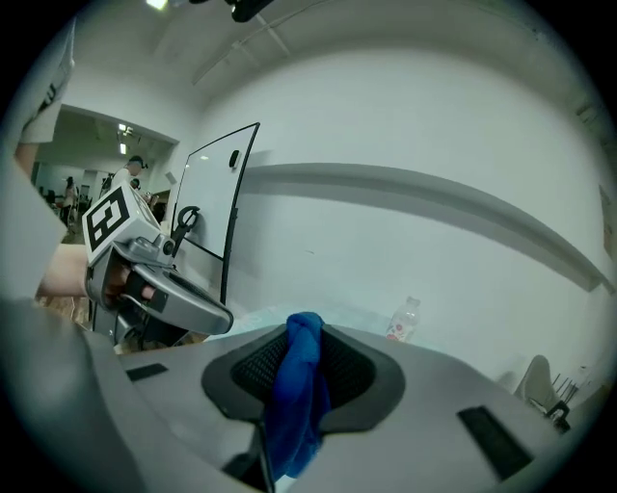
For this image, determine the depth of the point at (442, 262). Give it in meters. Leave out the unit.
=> 0.579
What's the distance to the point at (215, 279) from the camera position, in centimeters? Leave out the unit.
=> 135.1
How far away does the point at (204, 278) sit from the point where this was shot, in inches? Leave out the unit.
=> 57.0
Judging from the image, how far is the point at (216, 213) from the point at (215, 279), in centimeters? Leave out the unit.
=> 84.1
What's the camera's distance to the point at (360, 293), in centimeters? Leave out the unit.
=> 76.5
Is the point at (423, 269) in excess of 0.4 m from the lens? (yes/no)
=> yes
